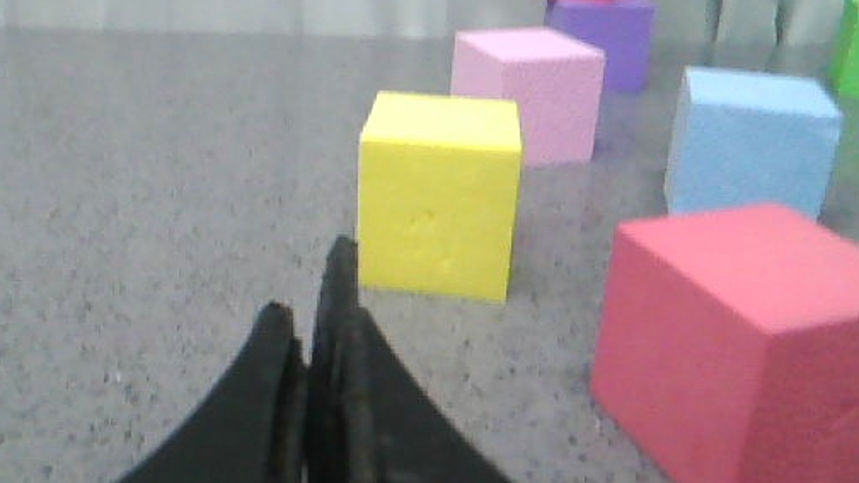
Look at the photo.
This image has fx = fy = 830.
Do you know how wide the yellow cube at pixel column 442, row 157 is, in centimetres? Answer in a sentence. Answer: The real width of the yellow cube at pixel column 442, row 157 is roughly 6 centimetres.
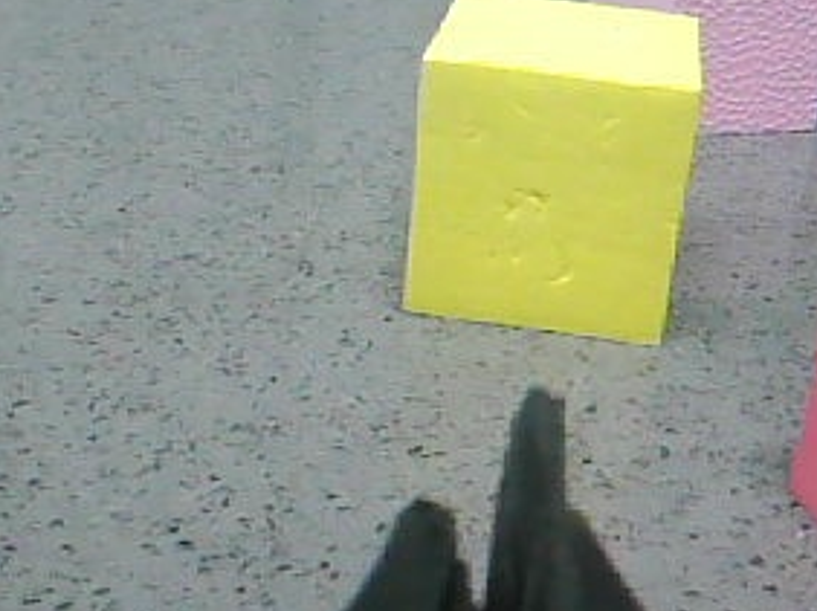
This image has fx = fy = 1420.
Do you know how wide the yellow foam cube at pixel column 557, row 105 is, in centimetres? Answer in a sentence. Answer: The real width of the yellow foam cube at pixel column 557, row 105 is roughly 6 centimetres.
